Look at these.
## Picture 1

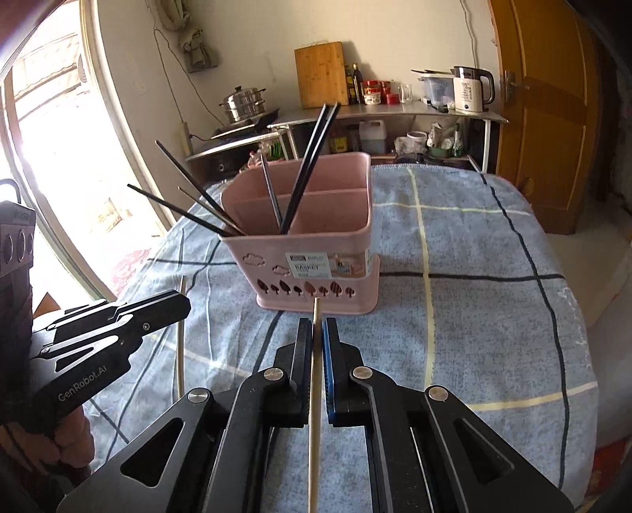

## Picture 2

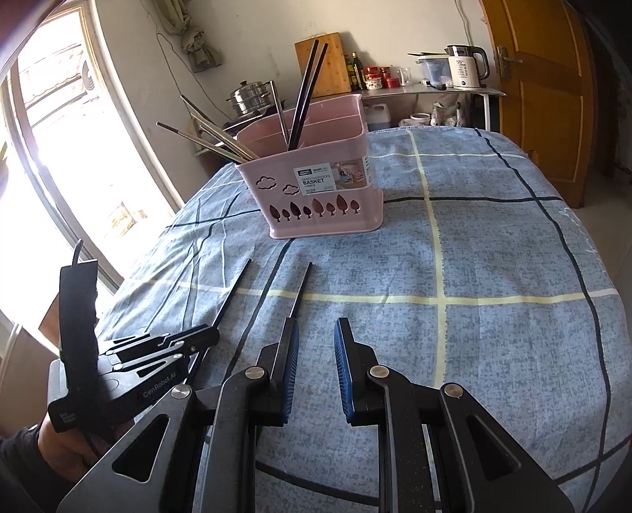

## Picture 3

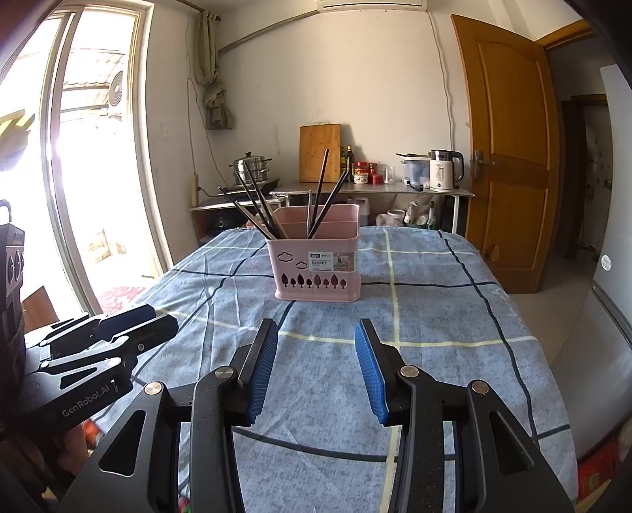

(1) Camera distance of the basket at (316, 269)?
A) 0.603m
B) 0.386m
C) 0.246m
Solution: B)
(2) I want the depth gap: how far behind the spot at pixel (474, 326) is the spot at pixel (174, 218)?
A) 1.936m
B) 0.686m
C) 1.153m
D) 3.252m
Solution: C)
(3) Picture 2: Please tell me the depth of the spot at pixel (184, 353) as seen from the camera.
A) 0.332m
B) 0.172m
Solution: B)
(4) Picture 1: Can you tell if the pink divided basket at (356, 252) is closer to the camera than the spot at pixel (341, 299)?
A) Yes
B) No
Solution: A)
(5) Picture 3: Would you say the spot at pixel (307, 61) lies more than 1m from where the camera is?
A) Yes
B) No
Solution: A)
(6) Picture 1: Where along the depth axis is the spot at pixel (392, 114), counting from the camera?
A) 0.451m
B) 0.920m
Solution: B)
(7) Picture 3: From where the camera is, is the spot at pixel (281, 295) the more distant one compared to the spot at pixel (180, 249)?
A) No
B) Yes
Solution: A)
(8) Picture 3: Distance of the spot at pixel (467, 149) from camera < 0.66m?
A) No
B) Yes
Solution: A)
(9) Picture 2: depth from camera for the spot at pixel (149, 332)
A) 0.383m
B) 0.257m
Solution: B)
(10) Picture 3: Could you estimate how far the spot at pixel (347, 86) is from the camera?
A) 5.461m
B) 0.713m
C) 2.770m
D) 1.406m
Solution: D)
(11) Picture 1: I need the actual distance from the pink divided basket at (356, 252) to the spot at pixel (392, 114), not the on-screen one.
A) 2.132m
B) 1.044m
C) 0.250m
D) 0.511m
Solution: B)
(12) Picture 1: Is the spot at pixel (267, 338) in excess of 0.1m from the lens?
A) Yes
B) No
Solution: A)
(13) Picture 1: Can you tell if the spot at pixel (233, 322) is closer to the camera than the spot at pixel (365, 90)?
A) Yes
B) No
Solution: A)
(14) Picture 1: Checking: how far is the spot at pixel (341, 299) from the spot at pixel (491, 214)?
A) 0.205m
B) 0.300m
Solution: B)
